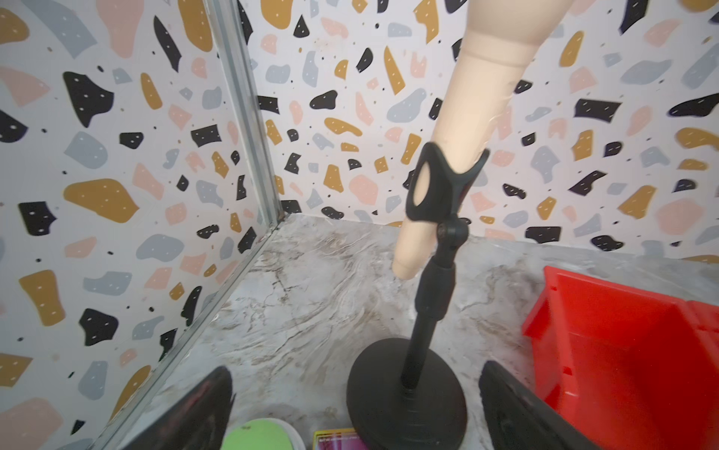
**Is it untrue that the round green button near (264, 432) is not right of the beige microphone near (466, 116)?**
no

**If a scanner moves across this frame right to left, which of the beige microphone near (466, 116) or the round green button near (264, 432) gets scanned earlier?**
the beige microphone

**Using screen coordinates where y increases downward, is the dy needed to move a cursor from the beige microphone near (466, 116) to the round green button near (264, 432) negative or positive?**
positive

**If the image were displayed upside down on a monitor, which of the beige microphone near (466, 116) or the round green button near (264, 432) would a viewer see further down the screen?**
the beige microphone

